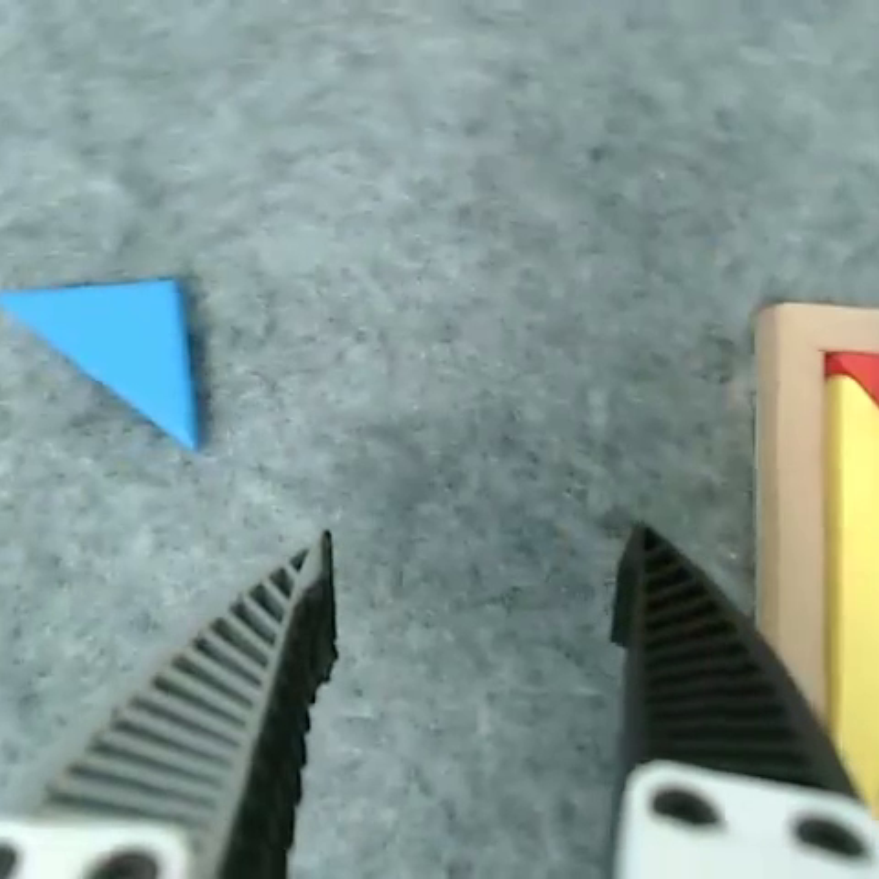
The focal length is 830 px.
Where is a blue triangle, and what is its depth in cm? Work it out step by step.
Pixel: (123, 350)
Opposite edges: (93, 378), (169, 276)
Apparent size = √((169 - 93)² + (378 - 276)²) = 127 px
Actual size ≈ 2.3 cm
Depth = focal length · actual size / apparent size = 830 · 2.3 / 127 = 15.0 cm
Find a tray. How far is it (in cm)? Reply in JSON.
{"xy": [784, 460], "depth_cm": 16.0}
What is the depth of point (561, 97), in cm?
16.8
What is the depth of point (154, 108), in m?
0.165
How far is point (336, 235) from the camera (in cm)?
16.3
